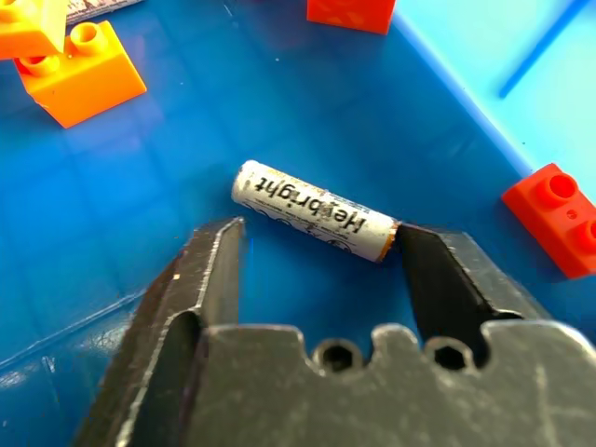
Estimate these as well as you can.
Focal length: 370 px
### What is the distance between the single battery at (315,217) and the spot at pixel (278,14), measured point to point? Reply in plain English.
Close to 9.2 centimeters.

